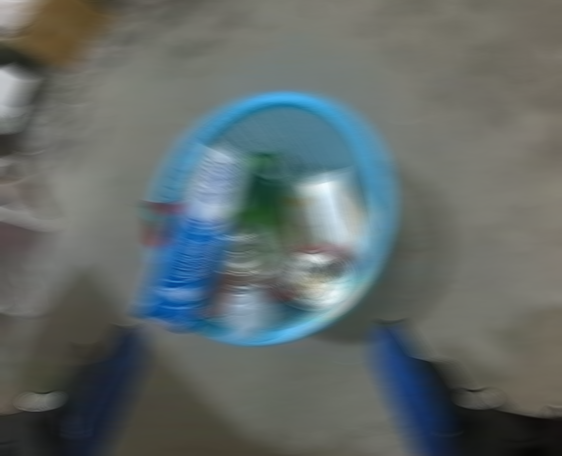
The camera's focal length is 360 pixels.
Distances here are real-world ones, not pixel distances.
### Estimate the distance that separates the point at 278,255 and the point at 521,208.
344 mm.

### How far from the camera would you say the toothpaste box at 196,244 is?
299 mm.

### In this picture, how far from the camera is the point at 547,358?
339 mm.

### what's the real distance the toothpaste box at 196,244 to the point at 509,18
632 mm.

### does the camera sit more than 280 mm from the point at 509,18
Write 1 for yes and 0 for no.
1

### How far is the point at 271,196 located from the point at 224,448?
421 mm.

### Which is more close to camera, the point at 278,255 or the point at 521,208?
The point at 278,255.

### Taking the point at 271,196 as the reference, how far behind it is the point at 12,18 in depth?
491 mm.

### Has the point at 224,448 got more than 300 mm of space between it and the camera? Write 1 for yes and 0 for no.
1

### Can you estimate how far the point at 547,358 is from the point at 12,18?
1684 mm.

